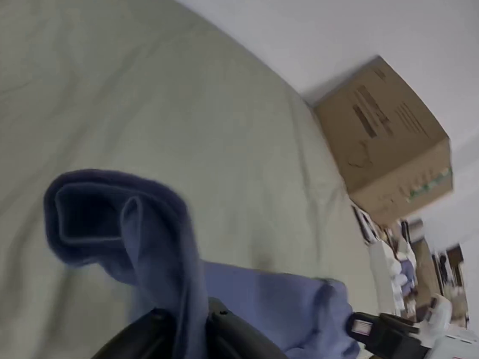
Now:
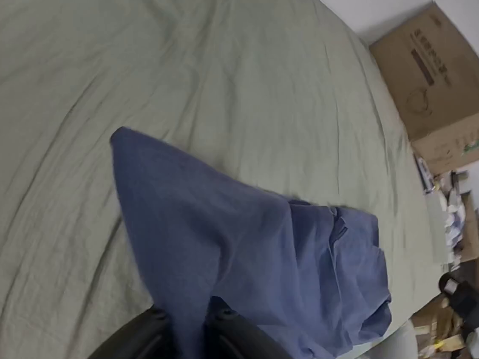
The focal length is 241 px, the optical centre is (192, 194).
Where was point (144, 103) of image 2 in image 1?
[30, 146]
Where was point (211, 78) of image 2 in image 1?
[100, 129]
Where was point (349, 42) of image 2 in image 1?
[286, 101]
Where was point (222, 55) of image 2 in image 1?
[119, 109]
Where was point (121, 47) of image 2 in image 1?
[27, 97]
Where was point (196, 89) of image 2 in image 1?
[82, 138]
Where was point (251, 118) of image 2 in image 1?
[133, 166]
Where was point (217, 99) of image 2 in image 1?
[100, 147]
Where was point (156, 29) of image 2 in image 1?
[63, 83]
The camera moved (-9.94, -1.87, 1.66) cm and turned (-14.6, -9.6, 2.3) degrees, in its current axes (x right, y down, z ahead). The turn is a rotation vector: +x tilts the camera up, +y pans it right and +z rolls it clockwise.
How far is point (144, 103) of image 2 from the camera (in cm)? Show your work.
Match in image 1: (30, 146)
Lens distortion: too large to triangulate
Depth by eye: about 21.9 cm
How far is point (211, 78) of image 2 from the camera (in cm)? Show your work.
Match in image 1: (100, 129)
Lens distortion: too large to triangulate
Depth by eye: about 26.6 cm
